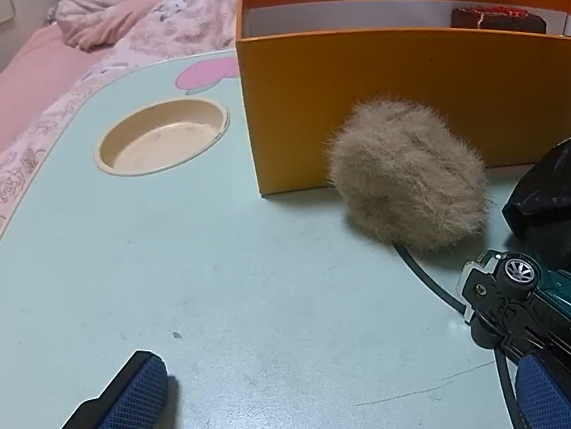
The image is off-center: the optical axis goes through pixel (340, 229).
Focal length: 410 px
Prompt: quick one: x, y, z of the tan fur ball from the camera in mm? axes x right, y down, z forward.
Response: (21, -16, 124)

Prompt: What are the coordinates, in mm, of the toy car in a camera-centered frame with axes x right, y down, z forward?
Response: (49, 19, 103)

